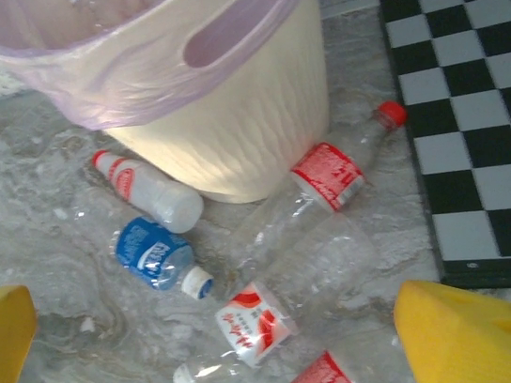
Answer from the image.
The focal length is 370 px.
> In a mirror-image copy of this picture, where would the red-label bottle near (337, 168) be relative to the blue-label bottle near (149, 252): left or right?
A: right
B: left
B
> If this picture were projected onto a translucent screen, which side would the red-label bottle near (337, 168) be on for someone watching from behind it: left or right?
A: right
B: left
B
> To drag a selection box from the center of the blue-label bottle near (149, 252) to the center of the red-label bottle near (337, 168) in top-origin pixel coordinates, would the y displacement be negative or positive?
A: positive
B: negative
B
> Pushing it toward the image centre, which direction does the blue-label bottle near (149, 252) go: left or right?
A: right
B: left
A
> Would lifting the chequered board near (464, 125) straight up in the picture leave it on the right side of the image?
A: no
B: yes
B
